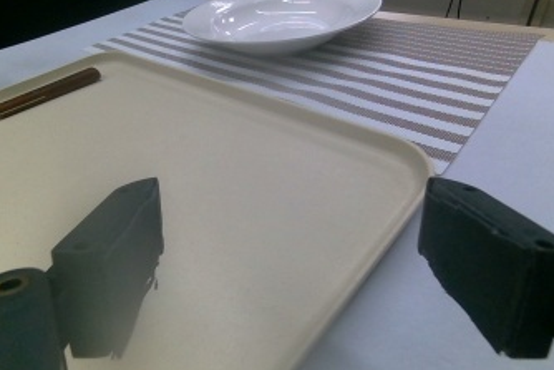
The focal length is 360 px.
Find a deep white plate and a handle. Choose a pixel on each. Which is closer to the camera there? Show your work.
Deep white plate: at (274, 20), depth ≈ 43.9 cm
Handle: at (87, 77), depth ≈ 35.8 cm
Depths: 35.8 < 43.9
Answer: handle
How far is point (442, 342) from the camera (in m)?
0.135
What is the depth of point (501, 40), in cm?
33.7
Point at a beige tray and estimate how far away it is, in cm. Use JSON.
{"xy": [291, 186], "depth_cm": 20.8}
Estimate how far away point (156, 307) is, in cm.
15.7
